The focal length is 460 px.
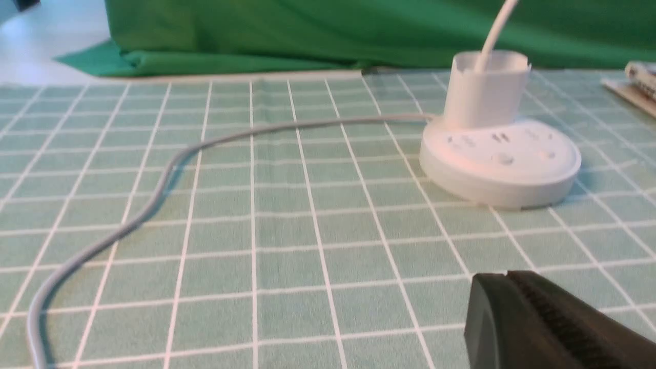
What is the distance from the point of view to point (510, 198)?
382 millimetres

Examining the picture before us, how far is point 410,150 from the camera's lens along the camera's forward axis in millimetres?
475

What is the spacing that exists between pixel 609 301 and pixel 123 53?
2.121 feet

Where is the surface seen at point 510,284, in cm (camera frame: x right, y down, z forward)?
(4.1, 2.2, 10.7)

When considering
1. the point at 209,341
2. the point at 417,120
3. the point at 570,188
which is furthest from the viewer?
the point at 417,120

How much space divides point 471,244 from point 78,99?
0.478 metres

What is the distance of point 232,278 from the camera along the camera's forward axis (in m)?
0.322

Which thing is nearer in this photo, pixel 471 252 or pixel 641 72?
pixel 471 252

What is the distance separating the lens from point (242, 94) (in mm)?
584

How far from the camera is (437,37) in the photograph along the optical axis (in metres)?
0.654

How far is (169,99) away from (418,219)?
352mm

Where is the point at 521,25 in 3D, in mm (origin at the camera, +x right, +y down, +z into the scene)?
(270, -232, 656)

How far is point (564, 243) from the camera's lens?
1.171ft

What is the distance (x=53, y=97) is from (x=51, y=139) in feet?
0.365

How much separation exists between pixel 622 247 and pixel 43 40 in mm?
818

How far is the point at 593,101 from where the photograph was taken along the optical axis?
0.580m

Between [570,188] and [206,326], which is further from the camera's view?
[570,188]

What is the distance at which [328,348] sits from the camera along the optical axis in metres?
0.276

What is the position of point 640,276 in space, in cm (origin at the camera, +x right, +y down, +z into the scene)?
(21.9, 6.1, 32.8)

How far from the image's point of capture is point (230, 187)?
0.413 meters

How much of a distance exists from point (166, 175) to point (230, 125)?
0.369 feet

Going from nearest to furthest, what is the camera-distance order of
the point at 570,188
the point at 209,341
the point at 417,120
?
the point at 209,341
the point at 570,188
the point at 417,120

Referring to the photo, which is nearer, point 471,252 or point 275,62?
point 471,252
